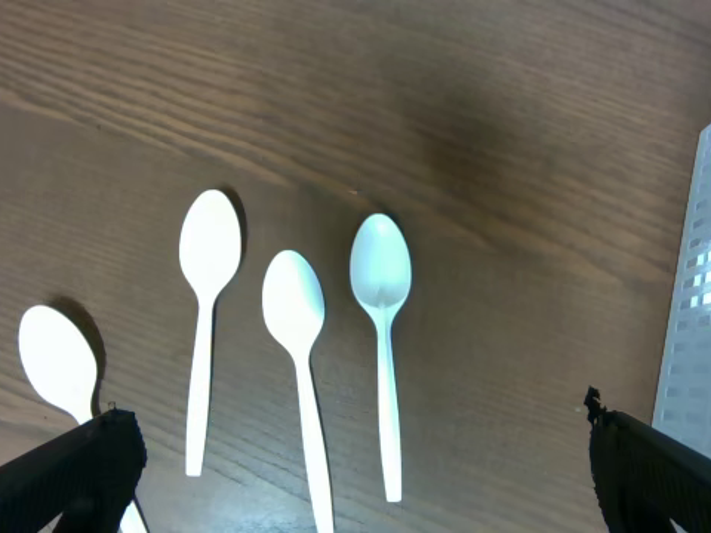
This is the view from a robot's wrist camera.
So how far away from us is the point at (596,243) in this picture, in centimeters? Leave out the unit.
31.3
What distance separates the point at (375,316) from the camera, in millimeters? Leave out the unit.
293
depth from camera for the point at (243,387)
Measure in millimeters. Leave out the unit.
287
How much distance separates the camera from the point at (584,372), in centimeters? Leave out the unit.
29.4
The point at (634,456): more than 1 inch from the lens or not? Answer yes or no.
Yes
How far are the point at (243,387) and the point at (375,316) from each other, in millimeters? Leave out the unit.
89
